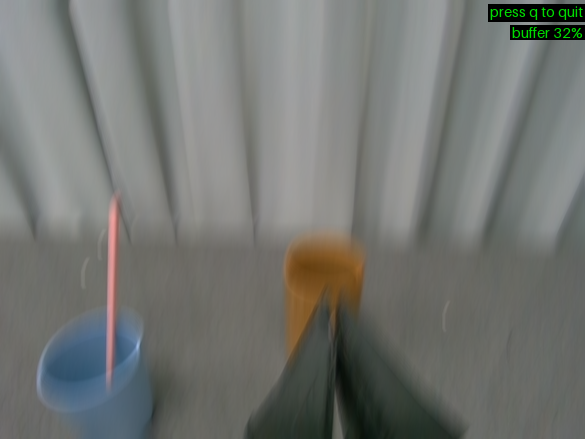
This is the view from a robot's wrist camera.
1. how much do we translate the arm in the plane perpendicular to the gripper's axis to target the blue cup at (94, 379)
7.6 in to the left, 8.8 in down
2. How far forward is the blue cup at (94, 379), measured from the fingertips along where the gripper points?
approx. 5.5 in
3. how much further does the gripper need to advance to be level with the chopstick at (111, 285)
approx. 5.6 in
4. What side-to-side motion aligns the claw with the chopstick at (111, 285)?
5.8 in to the left
